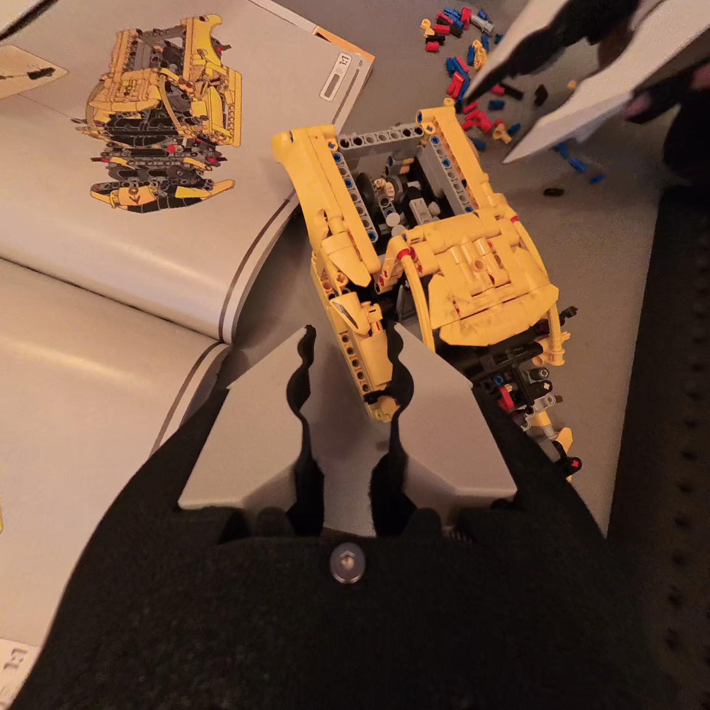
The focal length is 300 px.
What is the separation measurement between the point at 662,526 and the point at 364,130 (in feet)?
1.08

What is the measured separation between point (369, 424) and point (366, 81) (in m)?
0.26

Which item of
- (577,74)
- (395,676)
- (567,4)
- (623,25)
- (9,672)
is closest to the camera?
(395,676)

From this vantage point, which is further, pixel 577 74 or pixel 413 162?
pixel 577 74

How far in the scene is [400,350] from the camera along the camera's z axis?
116mm

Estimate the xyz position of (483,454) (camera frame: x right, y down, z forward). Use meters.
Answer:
(0.031, 0.024, 0.073)

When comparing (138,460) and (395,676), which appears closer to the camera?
(395,676)

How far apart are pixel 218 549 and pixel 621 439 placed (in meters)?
0.27

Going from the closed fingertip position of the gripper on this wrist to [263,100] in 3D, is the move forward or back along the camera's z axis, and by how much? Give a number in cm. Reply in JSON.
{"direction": "forward", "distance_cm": 5.6}

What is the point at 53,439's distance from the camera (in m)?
0.13

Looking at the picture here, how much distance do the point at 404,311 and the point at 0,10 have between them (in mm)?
305

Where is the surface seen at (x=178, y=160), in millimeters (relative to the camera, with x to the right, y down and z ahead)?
(-102, -112, 171)

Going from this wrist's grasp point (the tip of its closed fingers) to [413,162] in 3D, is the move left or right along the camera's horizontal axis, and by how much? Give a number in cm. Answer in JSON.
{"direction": "right", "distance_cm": 3.8}

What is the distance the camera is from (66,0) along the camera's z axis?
7.55 inches

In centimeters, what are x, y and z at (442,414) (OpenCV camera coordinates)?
(2.5, 1.7, 8.4)

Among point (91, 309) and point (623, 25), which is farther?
point (623, 25)

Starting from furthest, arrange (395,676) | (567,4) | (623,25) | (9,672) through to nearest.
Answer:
1. (623,25)
2. (567,4)
3. (9,672)
4. (395,676)

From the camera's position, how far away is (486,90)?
0.662ft

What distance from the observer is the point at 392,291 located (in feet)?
0.54

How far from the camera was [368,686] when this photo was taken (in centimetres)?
3.8

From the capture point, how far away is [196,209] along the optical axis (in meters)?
0.15

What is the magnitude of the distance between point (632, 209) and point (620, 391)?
0.17 metres

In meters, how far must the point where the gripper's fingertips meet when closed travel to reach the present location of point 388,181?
0.10

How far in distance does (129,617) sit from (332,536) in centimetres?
13.6

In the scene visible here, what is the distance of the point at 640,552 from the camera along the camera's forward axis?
17.9cm

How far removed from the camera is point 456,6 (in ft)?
0.89

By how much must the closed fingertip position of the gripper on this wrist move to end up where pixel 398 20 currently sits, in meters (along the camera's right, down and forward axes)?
(0.037, -0.269, 0.100)
